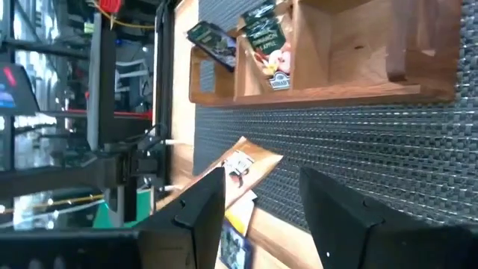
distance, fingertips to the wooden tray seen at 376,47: 126 mm.
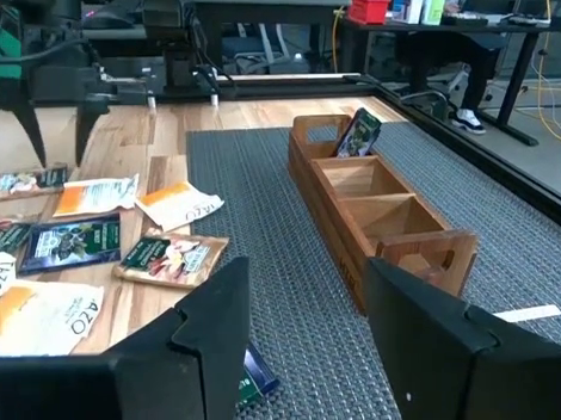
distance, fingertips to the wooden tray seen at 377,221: 239 mm.
